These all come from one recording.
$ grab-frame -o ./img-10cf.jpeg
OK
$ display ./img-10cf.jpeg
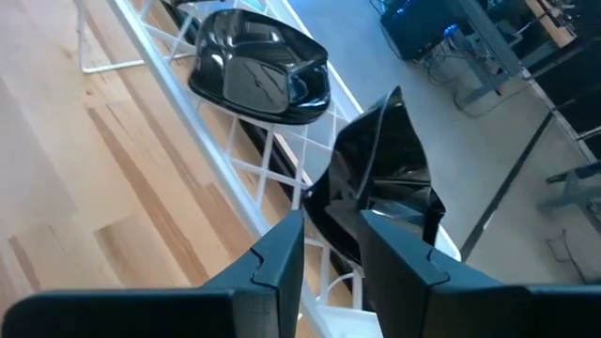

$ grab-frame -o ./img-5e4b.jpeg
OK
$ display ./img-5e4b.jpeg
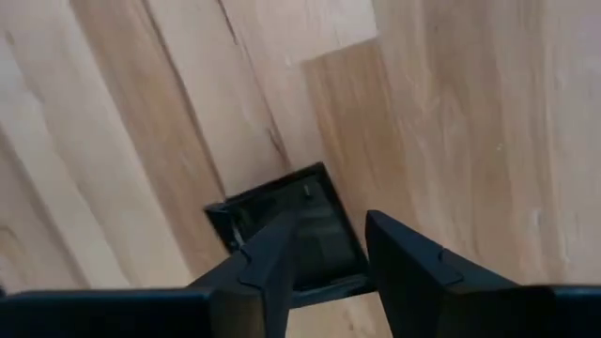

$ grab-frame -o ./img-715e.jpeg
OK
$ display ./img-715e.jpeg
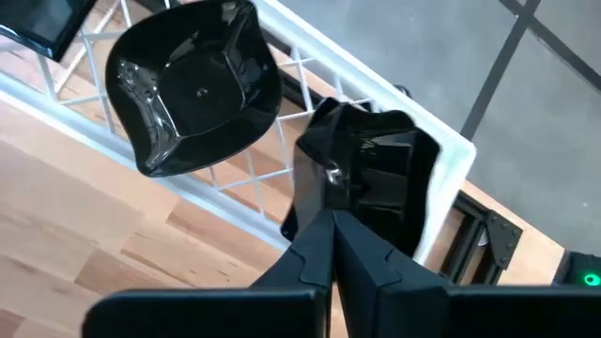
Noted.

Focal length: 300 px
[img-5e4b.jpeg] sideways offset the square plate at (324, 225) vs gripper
left: 0.2 cm
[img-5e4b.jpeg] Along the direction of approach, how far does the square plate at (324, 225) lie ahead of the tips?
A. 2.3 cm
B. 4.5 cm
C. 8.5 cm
A
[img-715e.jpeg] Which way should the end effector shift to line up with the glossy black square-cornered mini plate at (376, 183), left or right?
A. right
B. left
A
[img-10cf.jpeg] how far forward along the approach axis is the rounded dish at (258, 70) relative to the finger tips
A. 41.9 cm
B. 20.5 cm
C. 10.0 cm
C
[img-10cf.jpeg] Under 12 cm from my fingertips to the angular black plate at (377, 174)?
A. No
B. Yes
B
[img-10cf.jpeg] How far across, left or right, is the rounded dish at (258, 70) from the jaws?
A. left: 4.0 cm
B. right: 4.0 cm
A
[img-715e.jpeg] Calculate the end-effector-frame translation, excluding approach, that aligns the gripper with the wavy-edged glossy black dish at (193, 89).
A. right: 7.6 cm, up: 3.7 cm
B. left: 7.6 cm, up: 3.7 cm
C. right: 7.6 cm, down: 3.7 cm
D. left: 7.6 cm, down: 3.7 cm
B
